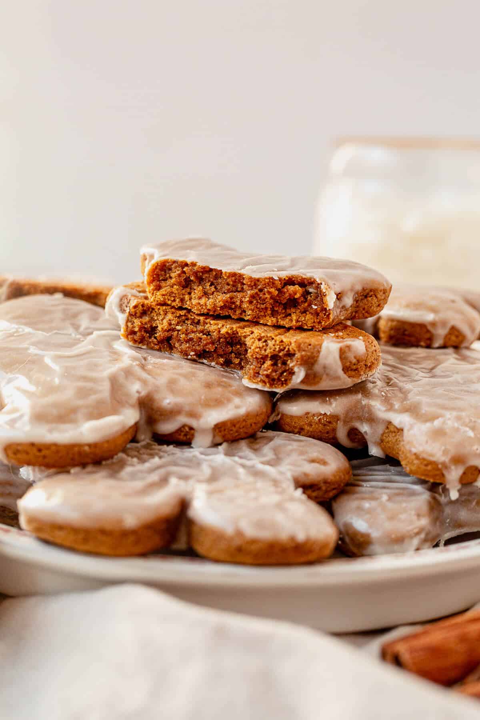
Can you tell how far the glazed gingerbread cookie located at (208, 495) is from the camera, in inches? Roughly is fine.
10 inches
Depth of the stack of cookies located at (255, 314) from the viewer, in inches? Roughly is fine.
12 inches
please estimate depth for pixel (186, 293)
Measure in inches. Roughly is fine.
12 inches
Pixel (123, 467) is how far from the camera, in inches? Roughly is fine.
10 inches
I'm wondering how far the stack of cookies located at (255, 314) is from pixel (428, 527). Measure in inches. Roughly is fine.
3 inches
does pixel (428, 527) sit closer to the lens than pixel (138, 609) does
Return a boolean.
False
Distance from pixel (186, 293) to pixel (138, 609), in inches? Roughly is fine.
4 inches
